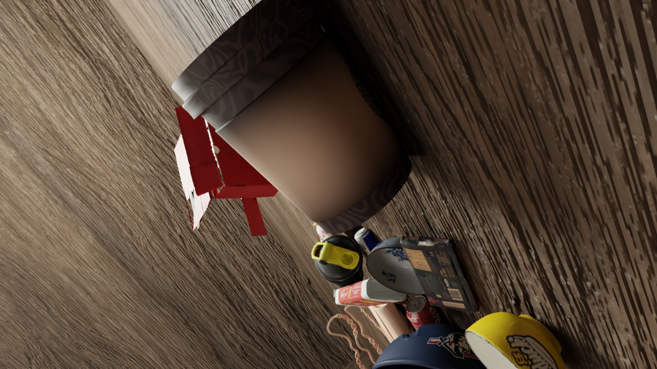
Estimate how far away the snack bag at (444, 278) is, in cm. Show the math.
Edges: (401, 238), (478, 310)
True size across the line of sight ≈ 14.5 cm
Size in pixels = √((478 − 401)² + (310 − 238)²) = 105 px
Focal length ≈ 470 px
Distance = focal length × true size ÷ size in pixels = 470 × 14.5 ÷ 105 = 64.9 cm
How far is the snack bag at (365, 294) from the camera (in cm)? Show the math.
Edges: (335, 302), (406, 294)
True size across the line of sight ≈ 13.9 cm
Size in pixels = √((406 − 335)² + (302 − 294)²) = 71 px
Distance = focal length × true size ÷ size in pixels = 470 × 13.9 ÷ 71 = 92.0 cm
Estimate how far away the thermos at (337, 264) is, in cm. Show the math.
Edges: (311, 257), (362, 257)
True size across the line of sight ≈ 10.8 cm
Size in pixels = 362 − 311 = 51 px
Distance = focal length × true size ÷ size in pixels = 470 × 10.8 ÷ 51 = 99.5 cm
